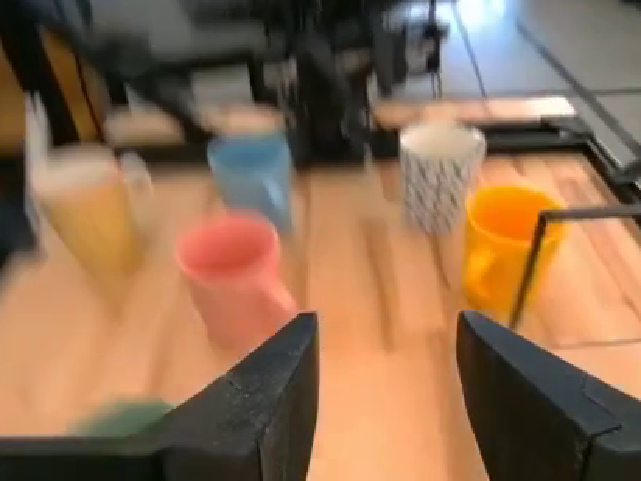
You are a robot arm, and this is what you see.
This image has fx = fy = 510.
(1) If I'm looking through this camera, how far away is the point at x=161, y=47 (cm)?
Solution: 99.3
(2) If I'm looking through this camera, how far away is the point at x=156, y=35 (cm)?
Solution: 105.1
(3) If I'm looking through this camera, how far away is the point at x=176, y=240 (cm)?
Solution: 60.6
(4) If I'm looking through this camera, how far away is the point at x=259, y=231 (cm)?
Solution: 46.0
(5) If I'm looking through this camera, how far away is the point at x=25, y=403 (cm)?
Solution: 44.0
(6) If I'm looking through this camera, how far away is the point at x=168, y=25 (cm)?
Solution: 109.2
